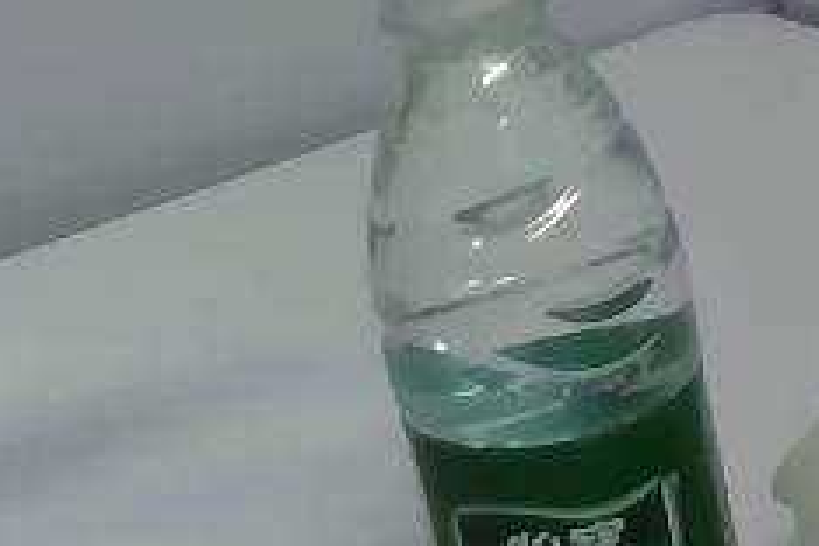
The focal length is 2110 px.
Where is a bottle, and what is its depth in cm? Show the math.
Position in the image: (533, 292)
Opposite edges: (391, 369), (690, 312)
Span in pixels = √((690 − 391)² + (369 − 312)²) = 304 px
Actual span ≈ 5.7 cm
Depth = focal length × actual span ÷ span in pixels = 2110 × 5.7 ÷ 304 = 39.6 cm
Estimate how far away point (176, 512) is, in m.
0.583
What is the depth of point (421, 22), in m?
0.383
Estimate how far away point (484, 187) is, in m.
0.387
